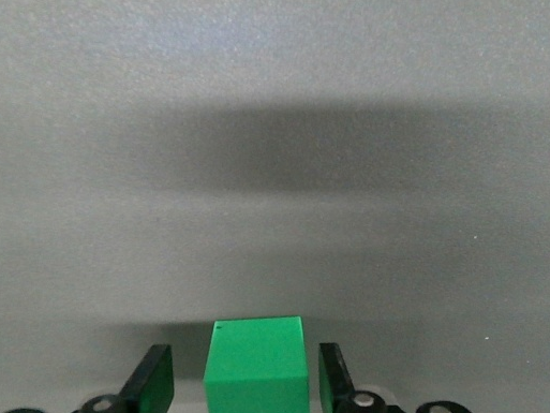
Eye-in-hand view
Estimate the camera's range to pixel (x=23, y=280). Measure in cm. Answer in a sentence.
It's 15.2 cm away.
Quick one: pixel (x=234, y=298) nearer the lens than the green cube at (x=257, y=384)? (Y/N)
N
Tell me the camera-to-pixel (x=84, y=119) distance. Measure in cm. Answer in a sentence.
Pixel (x=84, y=119) sits about 13.5 cm away.
